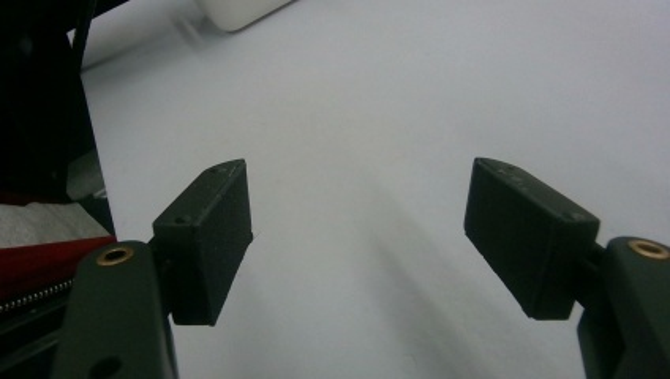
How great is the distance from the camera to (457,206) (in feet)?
0.571

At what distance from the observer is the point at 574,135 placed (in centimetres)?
18.3

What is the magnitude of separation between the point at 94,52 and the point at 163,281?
0.455 metres

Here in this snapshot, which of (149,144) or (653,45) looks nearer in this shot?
(653,45)

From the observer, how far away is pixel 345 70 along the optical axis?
266 millimetres

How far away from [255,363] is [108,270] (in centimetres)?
10.5

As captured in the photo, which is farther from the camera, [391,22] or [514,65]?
[391,22]

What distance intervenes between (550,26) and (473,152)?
13.0 cm

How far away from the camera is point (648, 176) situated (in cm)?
16.0

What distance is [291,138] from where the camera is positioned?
0.768 feet

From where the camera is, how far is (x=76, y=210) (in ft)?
1.092

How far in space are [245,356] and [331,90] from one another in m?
0.183

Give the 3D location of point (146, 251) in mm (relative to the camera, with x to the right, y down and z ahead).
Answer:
(-39, 13, 71)

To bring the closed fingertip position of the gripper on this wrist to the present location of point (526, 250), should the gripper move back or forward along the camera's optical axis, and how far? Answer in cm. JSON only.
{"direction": "back", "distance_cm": 3.3}

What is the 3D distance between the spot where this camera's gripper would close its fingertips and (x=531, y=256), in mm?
51

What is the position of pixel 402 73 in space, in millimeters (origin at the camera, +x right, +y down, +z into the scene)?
(49, -84, 247)

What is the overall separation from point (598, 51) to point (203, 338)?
0.933ft

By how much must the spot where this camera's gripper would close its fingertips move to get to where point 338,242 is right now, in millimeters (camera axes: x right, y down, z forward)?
(-7, 21, 65)

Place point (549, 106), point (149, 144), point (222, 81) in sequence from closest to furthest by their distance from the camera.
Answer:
point (549, 106), point (149, 144), point (222, 81)

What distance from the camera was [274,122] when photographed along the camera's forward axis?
248 millimetres

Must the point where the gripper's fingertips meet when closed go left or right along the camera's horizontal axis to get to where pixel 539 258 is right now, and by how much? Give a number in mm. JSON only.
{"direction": "right", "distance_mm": 36}

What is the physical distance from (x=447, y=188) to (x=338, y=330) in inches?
3.58

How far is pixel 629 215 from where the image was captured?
0.152m

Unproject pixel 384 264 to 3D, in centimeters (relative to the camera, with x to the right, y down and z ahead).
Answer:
(2.4, 3.6, 16.5)

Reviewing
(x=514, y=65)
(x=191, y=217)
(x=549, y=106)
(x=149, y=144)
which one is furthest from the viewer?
(x=149, y=144)

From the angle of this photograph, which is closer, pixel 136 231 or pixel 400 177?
pixel 400 177

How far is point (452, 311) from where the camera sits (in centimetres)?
14.5
